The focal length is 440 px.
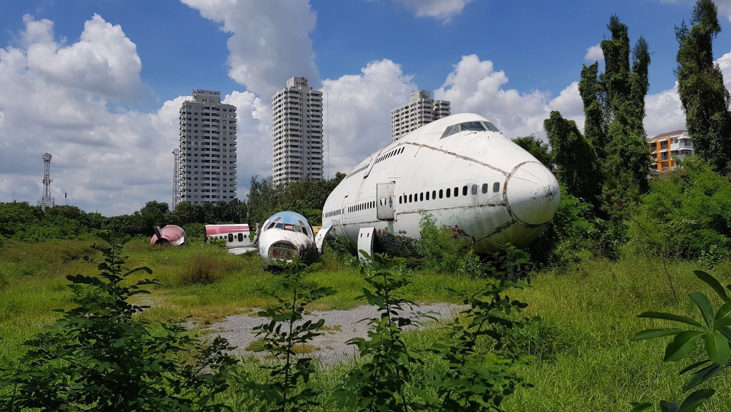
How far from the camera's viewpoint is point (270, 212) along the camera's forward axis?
202 ft

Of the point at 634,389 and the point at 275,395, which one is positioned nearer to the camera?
the point at 275,395

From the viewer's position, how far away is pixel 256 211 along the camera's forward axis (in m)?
66.4

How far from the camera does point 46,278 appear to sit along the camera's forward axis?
52.4ft

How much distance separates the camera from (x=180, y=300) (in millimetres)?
11914

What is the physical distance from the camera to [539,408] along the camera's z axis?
4008 mm

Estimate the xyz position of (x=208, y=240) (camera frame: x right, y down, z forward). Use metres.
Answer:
(-15.24, 3.32, 43.00)

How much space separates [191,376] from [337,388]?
0.93 metres

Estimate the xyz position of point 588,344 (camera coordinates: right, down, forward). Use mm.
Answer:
(2948, 1828, 5859)

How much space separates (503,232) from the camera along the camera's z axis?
1205cm

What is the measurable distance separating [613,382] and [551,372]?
595 mm

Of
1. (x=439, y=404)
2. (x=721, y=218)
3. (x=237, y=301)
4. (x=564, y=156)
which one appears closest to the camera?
(x=439, y=404)

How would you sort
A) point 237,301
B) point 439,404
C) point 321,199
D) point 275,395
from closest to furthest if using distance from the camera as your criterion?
point 275,395 → point 439,404 → point 237,301 → point 321,199

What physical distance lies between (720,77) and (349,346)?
1084 inches

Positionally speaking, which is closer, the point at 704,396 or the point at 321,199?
the point at 704,396

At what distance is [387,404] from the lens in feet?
7.22

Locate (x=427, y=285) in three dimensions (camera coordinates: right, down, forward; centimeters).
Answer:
(168, 217, 1205)

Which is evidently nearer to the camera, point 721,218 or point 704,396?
point 704,396

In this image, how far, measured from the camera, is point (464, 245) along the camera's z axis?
42.9 feet

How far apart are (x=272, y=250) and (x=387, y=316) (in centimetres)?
1513

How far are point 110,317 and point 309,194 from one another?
5501 cm

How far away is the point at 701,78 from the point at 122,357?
30.3m

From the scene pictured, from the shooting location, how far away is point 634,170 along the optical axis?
2650 cm
